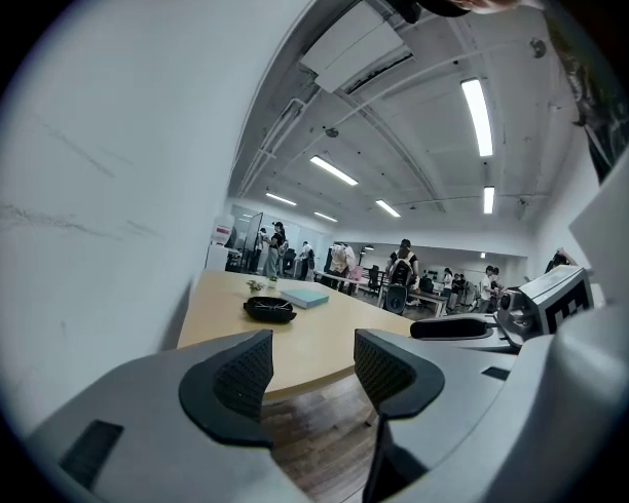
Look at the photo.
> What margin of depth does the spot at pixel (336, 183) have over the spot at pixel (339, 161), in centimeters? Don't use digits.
one hundred fourteen centimetres
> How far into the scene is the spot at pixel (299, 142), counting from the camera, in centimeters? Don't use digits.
three hundred twenty-nine centimetres
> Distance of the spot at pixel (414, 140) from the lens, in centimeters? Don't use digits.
two hundred twenty-eight centimetres
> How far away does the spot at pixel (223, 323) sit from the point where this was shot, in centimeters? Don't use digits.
thirty-seven centimetres
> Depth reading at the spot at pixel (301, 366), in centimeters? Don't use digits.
twenty-eight centimetres
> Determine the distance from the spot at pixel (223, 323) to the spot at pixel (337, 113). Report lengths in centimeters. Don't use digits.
three hundred forty-three centimetres
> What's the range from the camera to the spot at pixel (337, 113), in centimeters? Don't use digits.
two hundred twenty-nine centimetres
